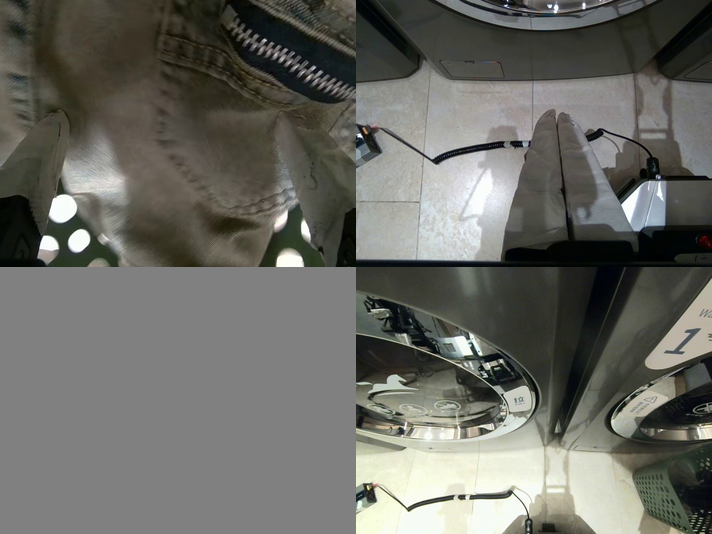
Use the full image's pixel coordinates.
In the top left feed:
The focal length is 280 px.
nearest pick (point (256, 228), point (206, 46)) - Point (206, 46)
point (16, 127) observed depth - 12.7 centimeters
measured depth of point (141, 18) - 11.6 centimeters
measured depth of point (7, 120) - 12.6 centimeters
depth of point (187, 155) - 13.4 centimeters
